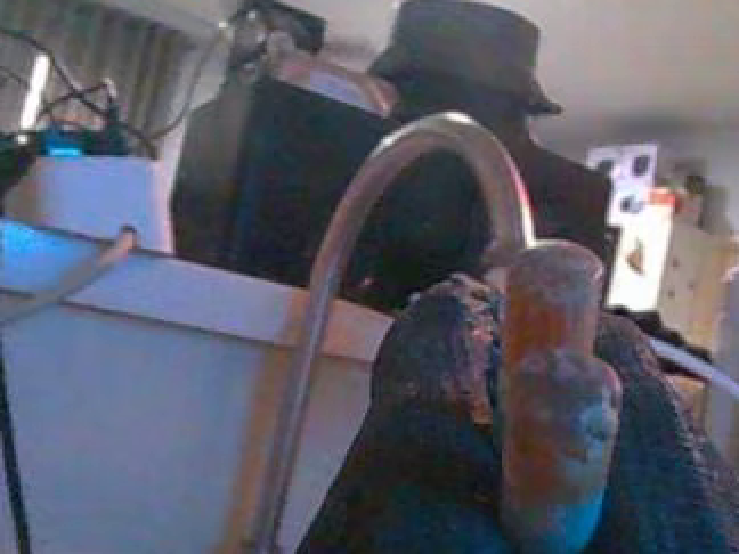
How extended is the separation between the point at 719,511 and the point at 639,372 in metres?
0.017

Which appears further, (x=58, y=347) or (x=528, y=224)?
(x=58, y=347)

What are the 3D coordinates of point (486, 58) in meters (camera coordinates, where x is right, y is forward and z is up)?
(0.102, 0.795, 0.190)

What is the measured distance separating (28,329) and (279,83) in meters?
0.273

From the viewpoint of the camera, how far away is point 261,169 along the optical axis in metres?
0.668

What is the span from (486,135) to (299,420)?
20.7 cm

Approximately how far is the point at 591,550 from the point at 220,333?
494mm

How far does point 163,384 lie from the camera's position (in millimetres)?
537

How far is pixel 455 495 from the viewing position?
0.063 m

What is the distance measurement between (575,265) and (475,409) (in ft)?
0.045

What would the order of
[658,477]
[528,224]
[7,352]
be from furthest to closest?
1. [7,352]
2. [528,224]
3. [658,477]

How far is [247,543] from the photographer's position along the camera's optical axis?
1.710ft

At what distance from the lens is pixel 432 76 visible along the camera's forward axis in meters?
0.784

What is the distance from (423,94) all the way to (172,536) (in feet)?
1.373

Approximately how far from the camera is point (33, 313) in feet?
1.637

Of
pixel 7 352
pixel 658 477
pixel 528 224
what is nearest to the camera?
pixel 658 477

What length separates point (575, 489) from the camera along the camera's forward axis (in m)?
0.062

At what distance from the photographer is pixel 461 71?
30.95 inches

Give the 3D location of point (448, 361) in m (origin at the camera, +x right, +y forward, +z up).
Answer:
(0.007, 0.077, -0.007)

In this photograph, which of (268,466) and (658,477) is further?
(268,466)

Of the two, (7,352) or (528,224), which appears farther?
(7,352)

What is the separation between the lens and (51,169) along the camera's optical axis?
0.474 metres

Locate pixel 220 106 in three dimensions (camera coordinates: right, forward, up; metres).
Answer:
(-0.114, 0.717, 0.131)
